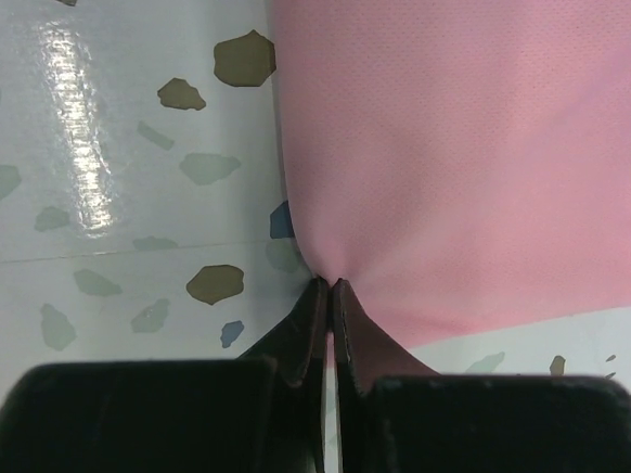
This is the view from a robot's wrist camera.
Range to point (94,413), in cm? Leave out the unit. 3
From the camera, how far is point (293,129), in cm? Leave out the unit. 13
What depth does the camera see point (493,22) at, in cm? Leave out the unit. 12
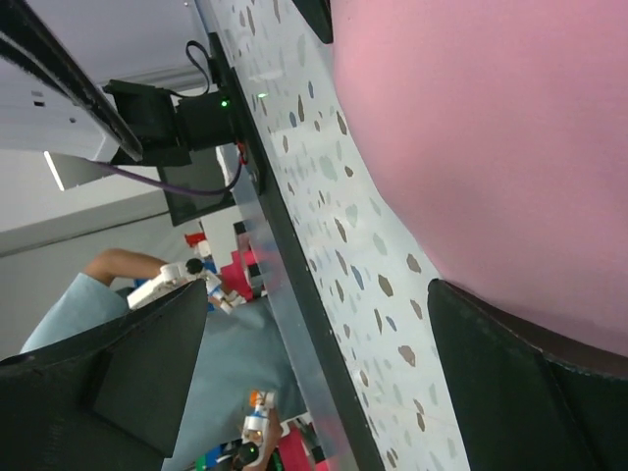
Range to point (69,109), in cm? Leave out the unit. 35
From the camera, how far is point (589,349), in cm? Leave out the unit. 8
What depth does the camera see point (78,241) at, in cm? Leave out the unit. 251
